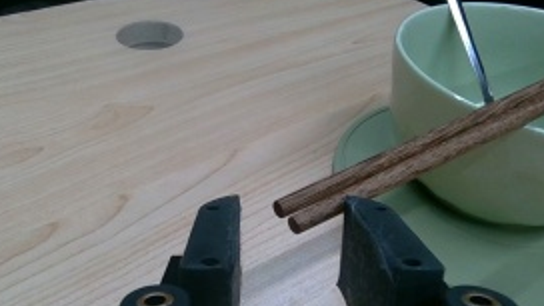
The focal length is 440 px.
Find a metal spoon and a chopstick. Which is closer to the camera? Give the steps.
Metal spoon: pixel (457, 13), depth ~ 21.3 cm
Chopstick: pixel (313, 205), depth ~ 11.3 cm
Comparison: 11.3 < 21.3
Answer: chopstick
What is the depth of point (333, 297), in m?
0.176
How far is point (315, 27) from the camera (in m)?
0.354
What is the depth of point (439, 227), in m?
0.199
